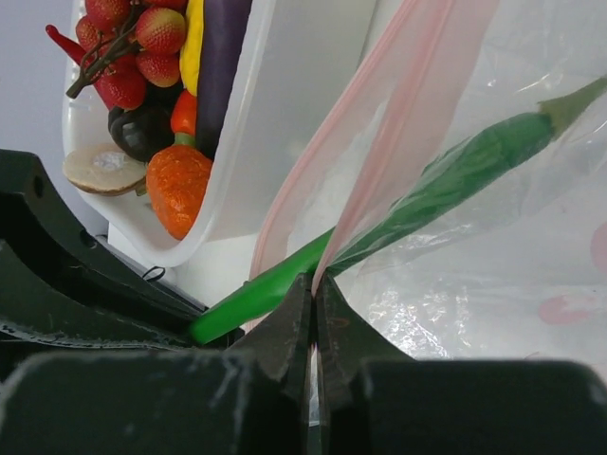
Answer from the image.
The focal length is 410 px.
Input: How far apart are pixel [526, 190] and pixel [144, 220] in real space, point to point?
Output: 0.324 m.
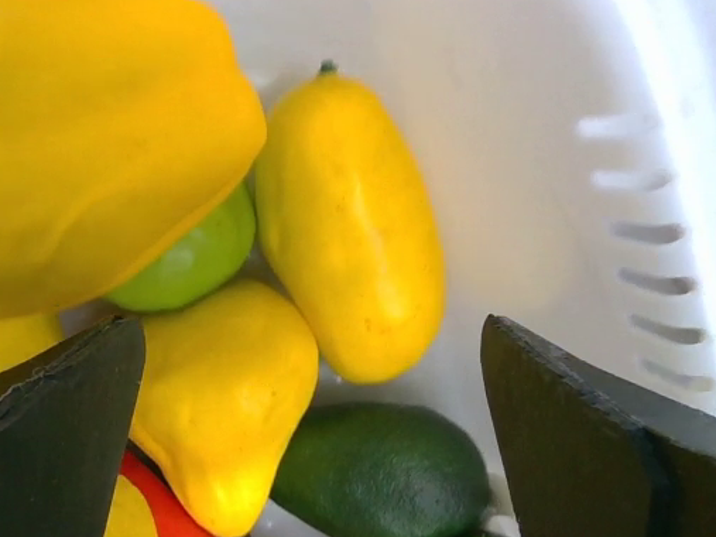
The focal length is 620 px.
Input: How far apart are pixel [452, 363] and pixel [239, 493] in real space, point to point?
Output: 0.102 m.
